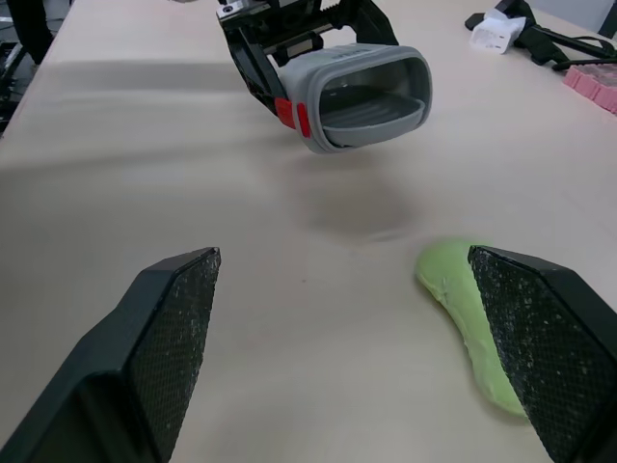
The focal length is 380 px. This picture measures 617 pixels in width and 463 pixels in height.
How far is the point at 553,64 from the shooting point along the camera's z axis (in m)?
0.44

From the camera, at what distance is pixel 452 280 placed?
0.576ft

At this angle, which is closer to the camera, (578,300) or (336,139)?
(578,300)

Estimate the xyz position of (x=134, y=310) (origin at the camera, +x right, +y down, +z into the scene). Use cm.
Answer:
(-3.1, 1.4, 6.5)

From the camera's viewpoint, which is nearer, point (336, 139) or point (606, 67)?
point (336, 139)

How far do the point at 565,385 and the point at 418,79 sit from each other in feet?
0.54

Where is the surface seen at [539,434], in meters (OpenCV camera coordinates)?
(0.046, 0.041, 0.074)

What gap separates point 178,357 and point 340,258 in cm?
14.5

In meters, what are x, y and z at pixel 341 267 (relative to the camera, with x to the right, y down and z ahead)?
(0.017, 0.019, 0.205)

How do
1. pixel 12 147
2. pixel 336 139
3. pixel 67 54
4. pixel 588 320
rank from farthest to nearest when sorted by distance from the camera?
pixel 67 54 → pixel 12 147 → pixel 336 139 → pixel 588 320

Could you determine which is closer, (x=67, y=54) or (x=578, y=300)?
(x=578, y=300)

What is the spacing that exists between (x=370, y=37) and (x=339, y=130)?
84mm

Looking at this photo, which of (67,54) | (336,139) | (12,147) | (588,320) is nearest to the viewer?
(588,320)

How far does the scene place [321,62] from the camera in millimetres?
173

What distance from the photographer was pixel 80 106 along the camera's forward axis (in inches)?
12.43

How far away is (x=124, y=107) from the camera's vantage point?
31.8 cm

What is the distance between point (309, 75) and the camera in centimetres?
16.8

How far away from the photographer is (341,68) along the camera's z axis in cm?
16.8

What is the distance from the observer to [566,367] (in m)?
0.07

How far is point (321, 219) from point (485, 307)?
0.471 ft

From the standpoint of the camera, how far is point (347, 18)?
23.0 cm

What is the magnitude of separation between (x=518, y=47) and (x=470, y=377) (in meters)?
0.47

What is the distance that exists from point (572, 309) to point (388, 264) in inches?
5.66
